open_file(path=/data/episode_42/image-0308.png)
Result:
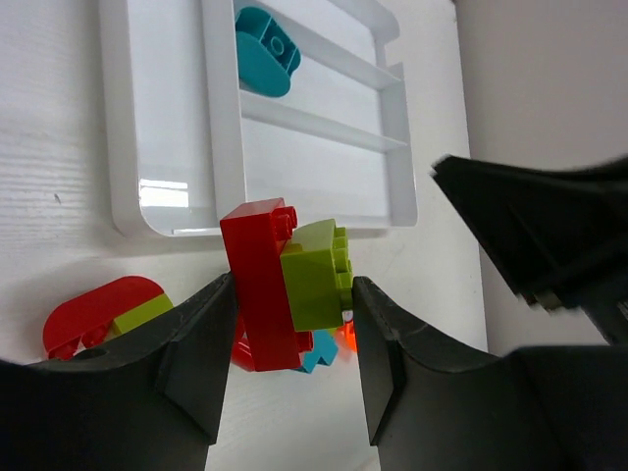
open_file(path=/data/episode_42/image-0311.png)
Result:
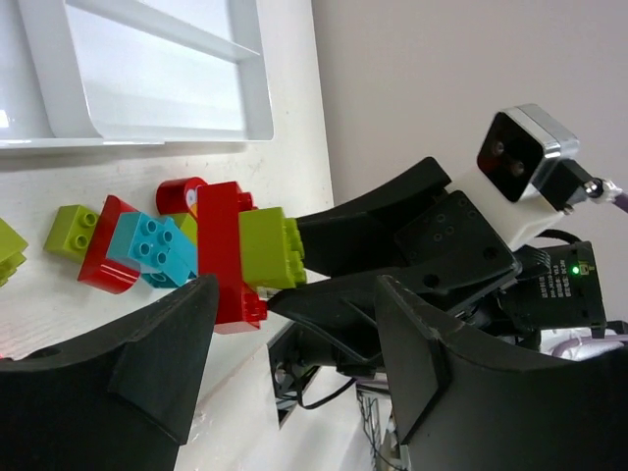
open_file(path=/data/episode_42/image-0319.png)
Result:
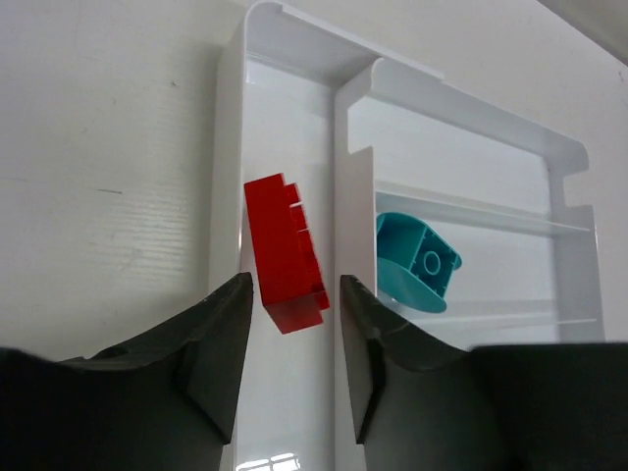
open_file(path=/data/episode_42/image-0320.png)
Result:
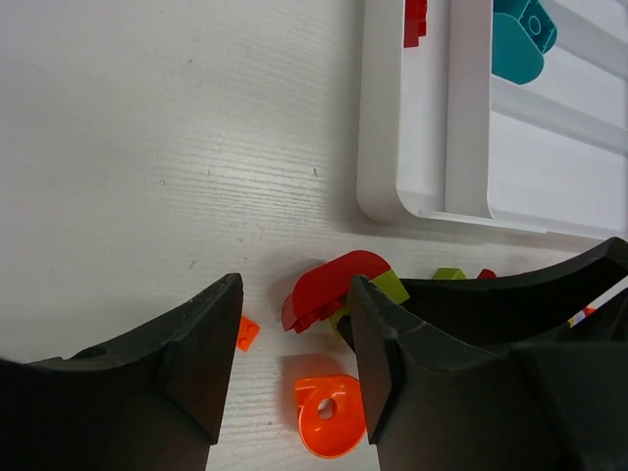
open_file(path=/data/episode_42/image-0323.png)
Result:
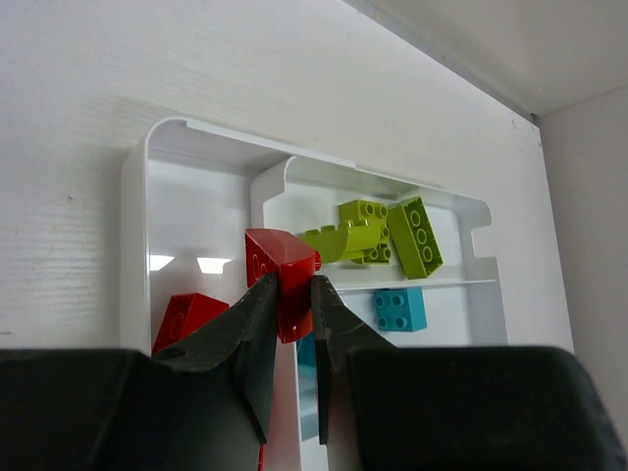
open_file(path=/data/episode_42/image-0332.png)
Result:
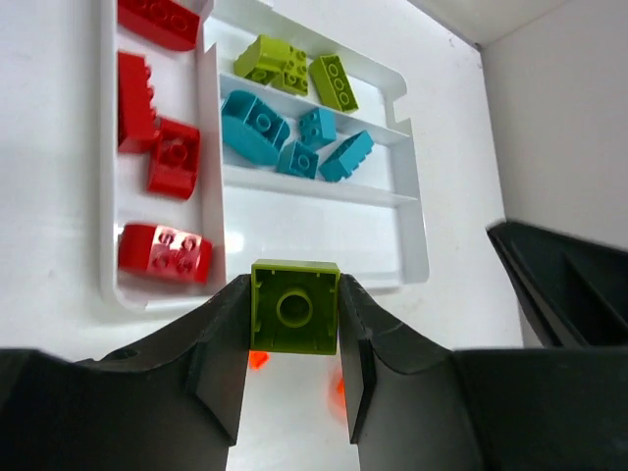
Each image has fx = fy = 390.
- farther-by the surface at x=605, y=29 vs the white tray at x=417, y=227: 16 cm
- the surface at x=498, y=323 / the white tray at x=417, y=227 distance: 27 cm
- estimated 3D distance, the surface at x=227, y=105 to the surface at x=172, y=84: 5 cm
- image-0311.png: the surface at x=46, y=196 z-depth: 25 cm
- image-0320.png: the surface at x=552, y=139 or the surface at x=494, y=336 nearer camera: the surface at x=494, y=336
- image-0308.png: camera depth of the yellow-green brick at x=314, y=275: 14 cm
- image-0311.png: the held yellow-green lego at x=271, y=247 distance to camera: 17 cm
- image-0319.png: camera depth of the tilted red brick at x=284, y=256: 16 cm
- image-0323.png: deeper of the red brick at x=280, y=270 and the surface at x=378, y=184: the surface at x=378, y=184
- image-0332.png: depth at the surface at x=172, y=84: 32 cm
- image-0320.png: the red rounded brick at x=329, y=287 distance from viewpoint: 20 cm
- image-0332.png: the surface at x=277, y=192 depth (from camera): 37 cm
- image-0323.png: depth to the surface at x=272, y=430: 21 cm
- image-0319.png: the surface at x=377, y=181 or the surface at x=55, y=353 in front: the surface at x=55, y=353
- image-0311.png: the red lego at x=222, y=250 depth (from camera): 17 cm
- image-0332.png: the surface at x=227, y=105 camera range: 32 cm
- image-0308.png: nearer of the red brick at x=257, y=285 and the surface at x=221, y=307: the surface at x=221, y=307
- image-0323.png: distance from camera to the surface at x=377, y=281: 31 cm
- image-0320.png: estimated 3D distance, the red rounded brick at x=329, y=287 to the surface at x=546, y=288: 10 cm
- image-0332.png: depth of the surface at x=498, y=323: 61 cm
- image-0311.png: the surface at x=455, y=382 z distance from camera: 7 cm
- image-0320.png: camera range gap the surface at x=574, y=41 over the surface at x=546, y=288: 18 cm
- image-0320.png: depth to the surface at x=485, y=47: 25 cm
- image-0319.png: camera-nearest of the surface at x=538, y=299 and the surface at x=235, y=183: the surface at x=235, y=183
